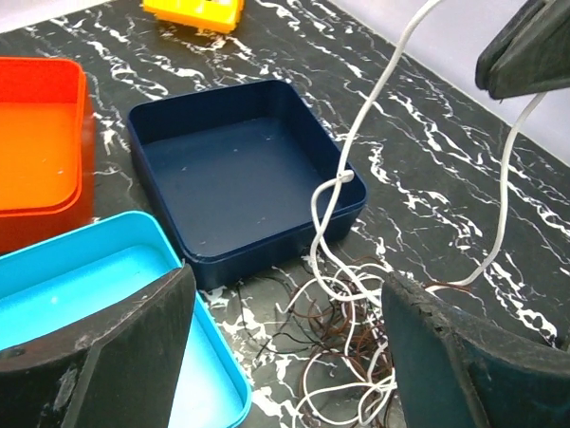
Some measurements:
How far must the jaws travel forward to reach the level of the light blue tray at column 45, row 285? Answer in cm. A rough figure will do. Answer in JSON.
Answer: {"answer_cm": 10}
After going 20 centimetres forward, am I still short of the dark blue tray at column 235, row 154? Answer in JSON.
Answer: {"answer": true}
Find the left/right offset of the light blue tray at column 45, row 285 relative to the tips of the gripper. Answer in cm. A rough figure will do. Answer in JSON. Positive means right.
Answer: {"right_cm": -20}
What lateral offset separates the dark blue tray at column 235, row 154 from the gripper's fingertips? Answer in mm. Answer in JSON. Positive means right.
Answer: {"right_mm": -60}
